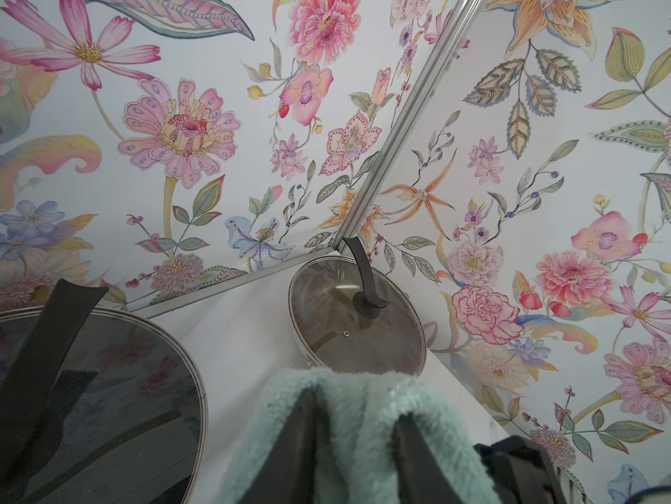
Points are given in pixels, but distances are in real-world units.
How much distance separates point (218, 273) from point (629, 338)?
2.699ft

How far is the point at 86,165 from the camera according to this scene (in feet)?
1.107

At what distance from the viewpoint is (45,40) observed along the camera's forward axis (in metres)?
0.255

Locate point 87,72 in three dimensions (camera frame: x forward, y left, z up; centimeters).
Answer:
(28.5, 24.1, 16.4)

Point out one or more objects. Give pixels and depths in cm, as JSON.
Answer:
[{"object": "pot lid", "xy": [365, 344], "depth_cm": 53.6}, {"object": "cloth", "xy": [357, 436], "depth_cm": 8.7}]

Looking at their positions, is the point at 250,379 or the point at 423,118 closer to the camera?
the point at 250,379

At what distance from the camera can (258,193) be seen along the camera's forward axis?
55.6 centimetres

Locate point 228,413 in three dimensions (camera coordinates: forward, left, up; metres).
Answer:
(0.443, 0.161, -0.229)

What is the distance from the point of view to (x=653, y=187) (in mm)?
450

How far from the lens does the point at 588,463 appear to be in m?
0.592

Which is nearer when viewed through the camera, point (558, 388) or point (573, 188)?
point (573, 188)

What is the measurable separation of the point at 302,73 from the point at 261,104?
0.081 metres

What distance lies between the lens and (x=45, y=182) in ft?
1.058

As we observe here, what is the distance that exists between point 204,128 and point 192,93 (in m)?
0.048

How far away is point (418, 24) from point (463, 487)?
26.09 inches

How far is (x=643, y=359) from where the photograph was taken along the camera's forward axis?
50.2 cm

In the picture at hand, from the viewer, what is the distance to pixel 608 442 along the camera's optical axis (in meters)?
0.563

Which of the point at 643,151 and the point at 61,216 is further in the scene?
the point at 643,151
